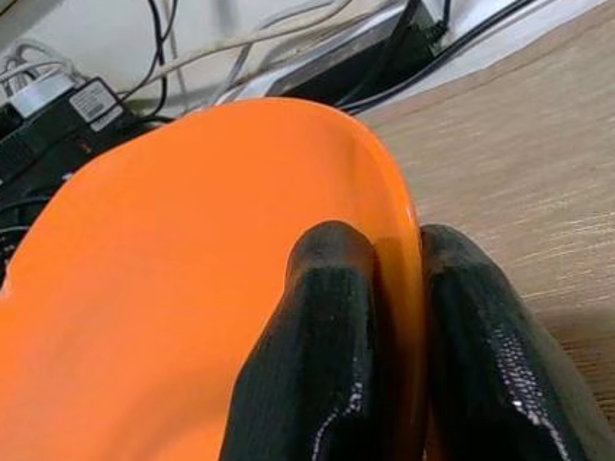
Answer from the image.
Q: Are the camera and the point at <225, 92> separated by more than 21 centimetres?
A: yes
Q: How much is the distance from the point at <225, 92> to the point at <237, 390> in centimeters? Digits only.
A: 46
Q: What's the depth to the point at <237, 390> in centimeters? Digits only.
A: 7
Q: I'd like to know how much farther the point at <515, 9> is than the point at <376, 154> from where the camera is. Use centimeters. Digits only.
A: 24
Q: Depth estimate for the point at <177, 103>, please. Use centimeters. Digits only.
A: 54
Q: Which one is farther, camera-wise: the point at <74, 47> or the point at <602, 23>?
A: point at <74, 47>
